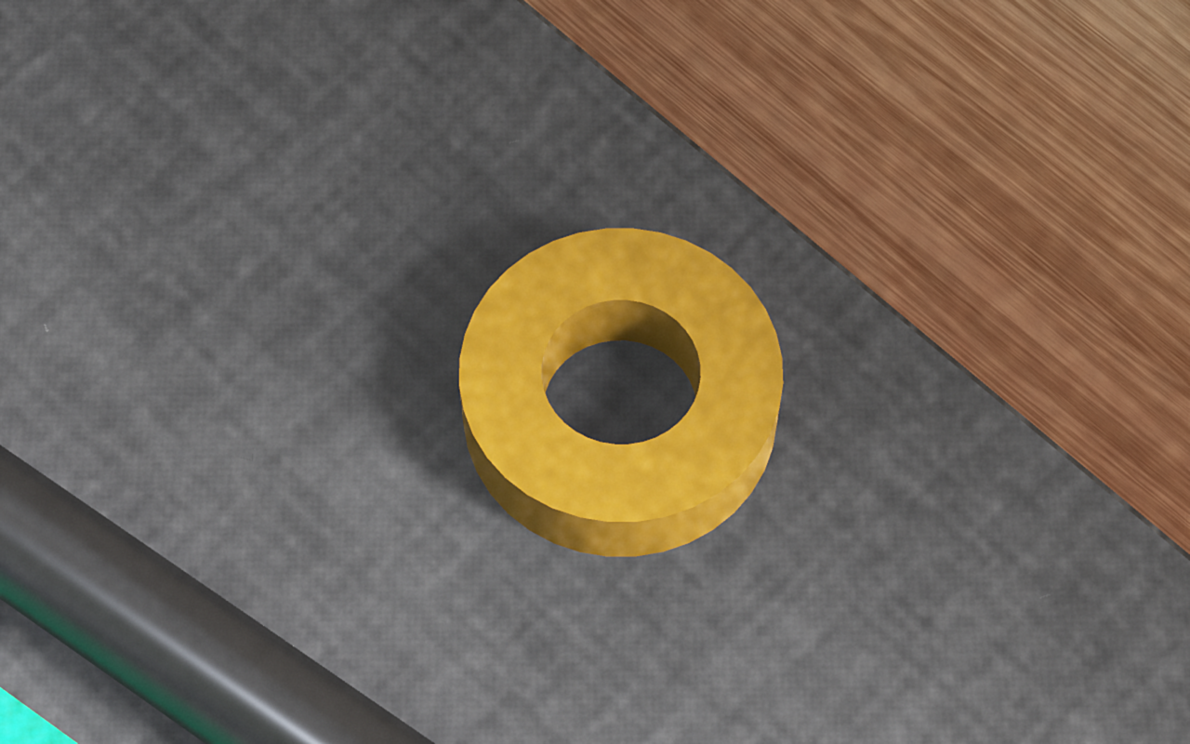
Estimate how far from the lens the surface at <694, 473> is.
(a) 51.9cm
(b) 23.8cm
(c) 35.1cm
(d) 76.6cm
(a) 51.9cm

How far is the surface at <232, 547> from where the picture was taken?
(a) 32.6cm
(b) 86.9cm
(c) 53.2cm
(c) 53.2cm

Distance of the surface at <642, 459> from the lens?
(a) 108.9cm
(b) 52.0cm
(b) 52.0cm

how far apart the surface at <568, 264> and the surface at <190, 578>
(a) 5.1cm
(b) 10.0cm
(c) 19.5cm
(b) 10.0cm

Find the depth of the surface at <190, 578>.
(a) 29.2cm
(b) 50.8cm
(b) 50.8cm

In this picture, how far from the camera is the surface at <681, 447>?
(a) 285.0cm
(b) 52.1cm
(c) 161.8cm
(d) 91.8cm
(b) 52.1cm

